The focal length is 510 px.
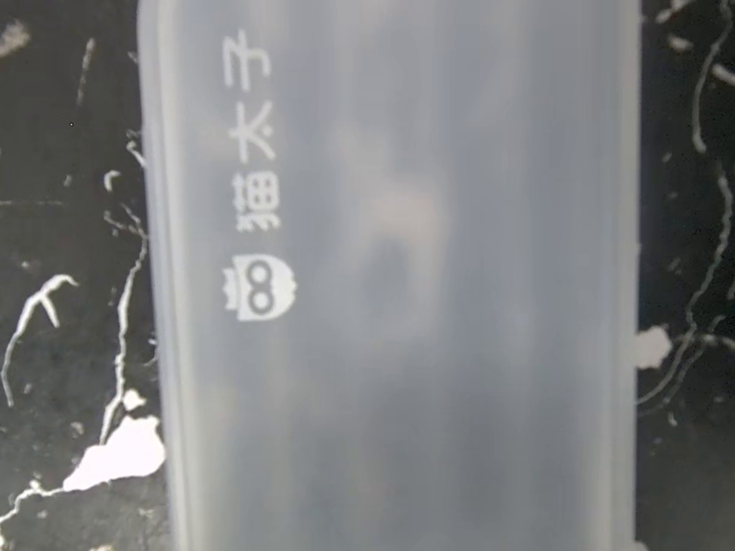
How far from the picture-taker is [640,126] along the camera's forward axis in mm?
86

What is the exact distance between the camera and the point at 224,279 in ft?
0.309

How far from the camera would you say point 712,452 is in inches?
3.20

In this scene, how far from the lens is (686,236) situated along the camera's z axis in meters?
0.083

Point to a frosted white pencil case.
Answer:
(396,318)

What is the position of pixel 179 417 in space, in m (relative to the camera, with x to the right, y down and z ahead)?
(-0.035, 0.025, 0.096)

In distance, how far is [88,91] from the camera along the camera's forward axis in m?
0.101

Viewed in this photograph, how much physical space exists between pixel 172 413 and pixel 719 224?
0.335 feet

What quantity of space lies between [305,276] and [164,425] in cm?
3.8

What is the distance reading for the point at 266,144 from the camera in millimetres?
94

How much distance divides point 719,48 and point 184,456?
115 mm

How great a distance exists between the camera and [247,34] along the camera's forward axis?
9.5 centimetres

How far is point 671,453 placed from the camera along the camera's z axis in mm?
82

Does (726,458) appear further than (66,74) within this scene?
No

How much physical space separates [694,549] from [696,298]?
41 mm

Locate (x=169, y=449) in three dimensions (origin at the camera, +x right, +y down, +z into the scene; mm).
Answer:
(-37, 31, 96)
